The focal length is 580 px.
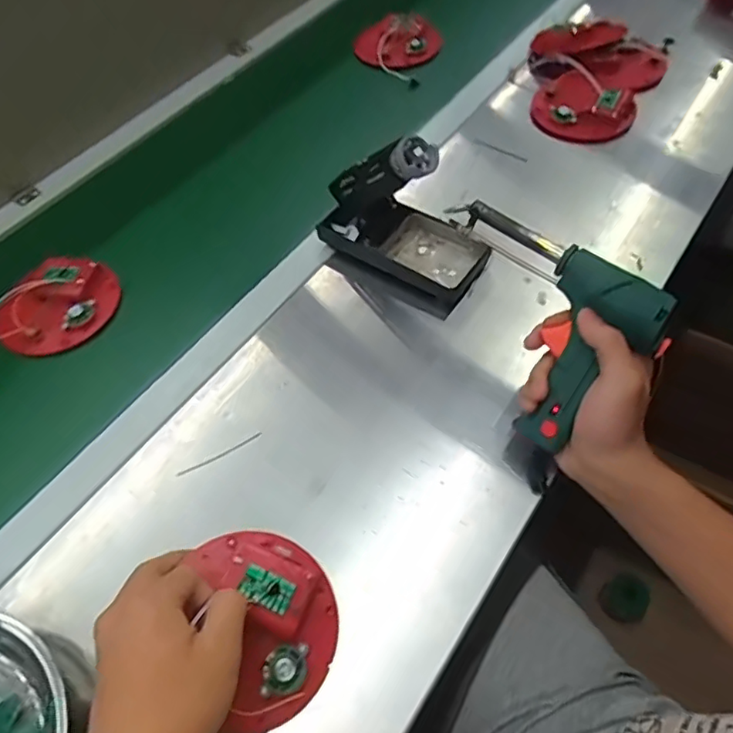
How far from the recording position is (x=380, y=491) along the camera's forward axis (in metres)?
0.457

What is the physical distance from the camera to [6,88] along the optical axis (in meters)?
1.091

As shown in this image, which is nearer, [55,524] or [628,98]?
[55,524]

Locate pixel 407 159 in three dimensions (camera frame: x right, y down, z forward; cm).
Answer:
(3.6, -18.3, 50.8)

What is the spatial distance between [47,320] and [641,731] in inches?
24.56

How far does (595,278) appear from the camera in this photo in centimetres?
43.5

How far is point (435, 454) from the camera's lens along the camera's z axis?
0.470m

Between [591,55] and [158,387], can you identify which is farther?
[591,55]

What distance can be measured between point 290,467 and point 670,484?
0.931 feet

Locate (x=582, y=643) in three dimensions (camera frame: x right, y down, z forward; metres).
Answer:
(0.192, 0.246, 0.511)

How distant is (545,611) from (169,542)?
0.340m

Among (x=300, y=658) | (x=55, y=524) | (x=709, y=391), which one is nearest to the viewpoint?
(x=300, y=658)

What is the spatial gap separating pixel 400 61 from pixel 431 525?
2.288 ft

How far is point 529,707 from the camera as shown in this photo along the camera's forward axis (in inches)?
18.94

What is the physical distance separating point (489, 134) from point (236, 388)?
0.464 metres

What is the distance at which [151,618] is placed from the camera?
316 mm

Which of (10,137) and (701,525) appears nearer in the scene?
(701,525)

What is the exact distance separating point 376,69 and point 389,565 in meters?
0.696

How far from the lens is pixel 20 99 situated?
3.635 feet

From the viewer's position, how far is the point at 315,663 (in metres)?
0.385

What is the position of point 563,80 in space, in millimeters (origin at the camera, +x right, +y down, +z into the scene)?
(253, -367, 740)

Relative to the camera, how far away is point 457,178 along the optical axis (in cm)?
74.8

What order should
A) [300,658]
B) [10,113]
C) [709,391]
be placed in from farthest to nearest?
1. [10,113]
2. [709,391]
3. [300,658]
